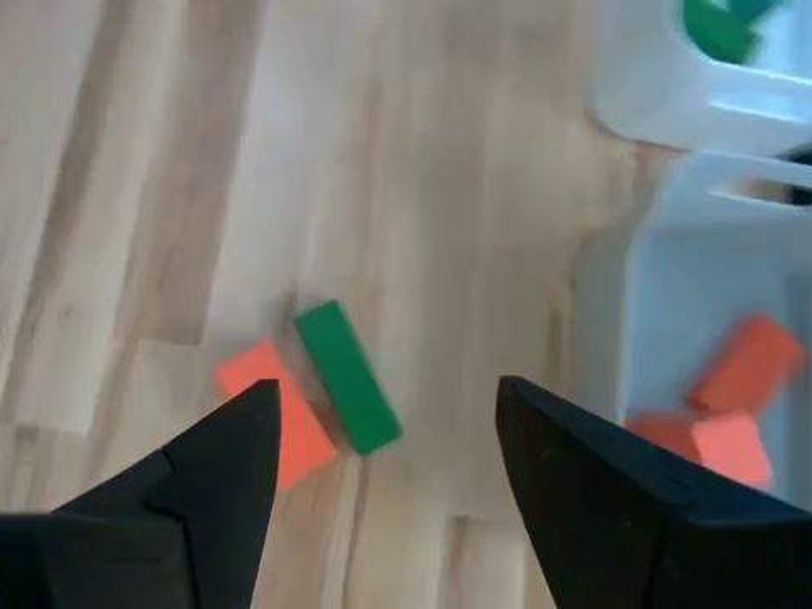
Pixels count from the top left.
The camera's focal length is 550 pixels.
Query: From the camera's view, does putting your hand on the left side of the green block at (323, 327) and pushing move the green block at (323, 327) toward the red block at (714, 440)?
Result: yes
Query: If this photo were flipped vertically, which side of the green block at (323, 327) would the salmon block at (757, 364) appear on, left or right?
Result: right
